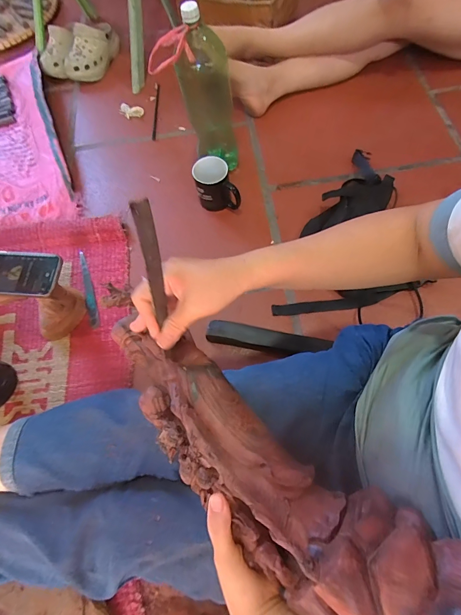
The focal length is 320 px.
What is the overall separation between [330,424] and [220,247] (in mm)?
495

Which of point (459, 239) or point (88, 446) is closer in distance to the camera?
point (459, 239)

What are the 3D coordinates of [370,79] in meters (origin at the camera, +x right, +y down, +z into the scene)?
(0.391, -0.640, 0.872)

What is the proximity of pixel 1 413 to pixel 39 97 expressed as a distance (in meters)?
0.83

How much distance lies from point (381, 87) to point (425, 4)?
17.6 centimetres

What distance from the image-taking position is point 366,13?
76.7 cm

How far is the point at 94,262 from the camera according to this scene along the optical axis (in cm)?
74.4

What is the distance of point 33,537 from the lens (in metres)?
0.40

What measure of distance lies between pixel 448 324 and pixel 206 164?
1.854 feet

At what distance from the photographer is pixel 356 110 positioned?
82.7 centimetres

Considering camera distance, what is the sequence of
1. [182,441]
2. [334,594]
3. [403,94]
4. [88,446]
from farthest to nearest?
[403,94], [88,446], [182,441], [334,594]

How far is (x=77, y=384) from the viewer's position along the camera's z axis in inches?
25.46

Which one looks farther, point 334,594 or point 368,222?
point 368,222

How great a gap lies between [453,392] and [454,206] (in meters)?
0.16

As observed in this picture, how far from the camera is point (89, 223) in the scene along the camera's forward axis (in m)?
0.76

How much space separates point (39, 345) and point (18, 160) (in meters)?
0.54

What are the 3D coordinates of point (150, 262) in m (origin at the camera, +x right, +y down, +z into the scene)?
(-0.072, -0.040, 0.289)

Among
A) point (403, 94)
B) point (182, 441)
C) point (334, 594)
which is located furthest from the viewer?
point (403, 94)

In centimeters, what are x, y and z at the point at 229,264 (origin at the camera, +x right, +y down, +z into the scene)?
(-0.1, -4.3, 32.1)

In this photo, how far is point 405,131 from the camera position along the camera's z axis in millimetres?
816

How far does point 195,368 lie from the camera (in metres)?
0.37

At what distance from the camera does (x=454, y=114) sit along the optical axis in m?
0.86
